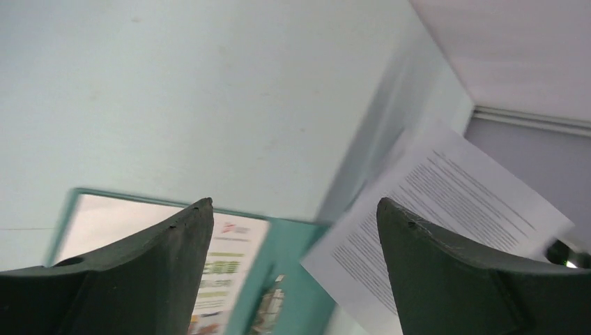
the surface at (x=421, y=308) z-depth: 96 millimetres
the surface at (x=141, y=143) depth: 261 millimetres
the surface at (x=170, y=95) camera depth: 264 millimetres
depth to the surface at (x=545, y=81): 554 millimetres
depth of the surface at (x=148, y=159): 269 millimetres
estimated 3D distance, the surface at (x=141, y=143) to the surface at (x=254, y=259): 212 millimetres
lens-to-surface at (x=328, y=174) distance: 453 millimetres
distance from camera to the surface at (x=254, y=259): 397 millimetres
